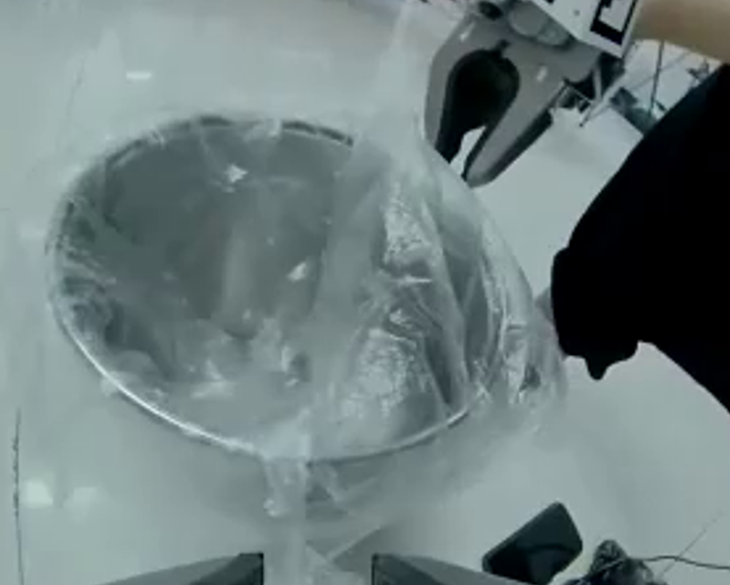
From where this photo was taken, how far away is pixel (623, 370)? 30.0 in.
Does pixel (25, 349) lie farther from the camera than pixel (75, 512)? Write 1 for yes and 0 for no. 1
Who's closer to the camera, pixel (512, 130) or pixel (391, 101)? Pixel (512, 130).
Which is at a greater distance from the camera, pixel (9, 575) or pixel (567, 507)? Pixel (567, 507).
